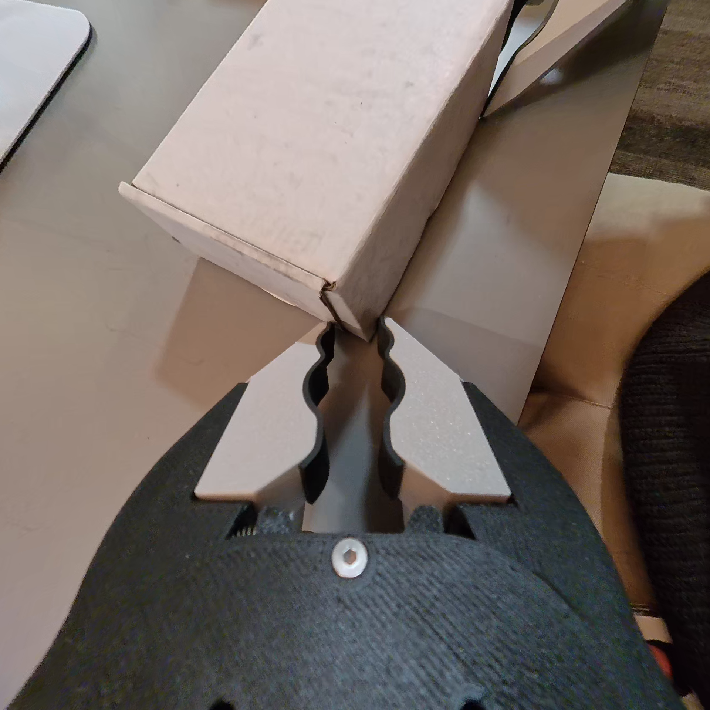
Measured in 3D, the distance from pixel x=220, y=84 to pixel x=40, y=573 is 0.25m.
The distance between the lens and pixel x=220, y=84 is 0.13m.
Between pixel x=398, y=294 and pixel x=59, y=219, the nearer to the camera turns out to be pixel x=398, y=294.
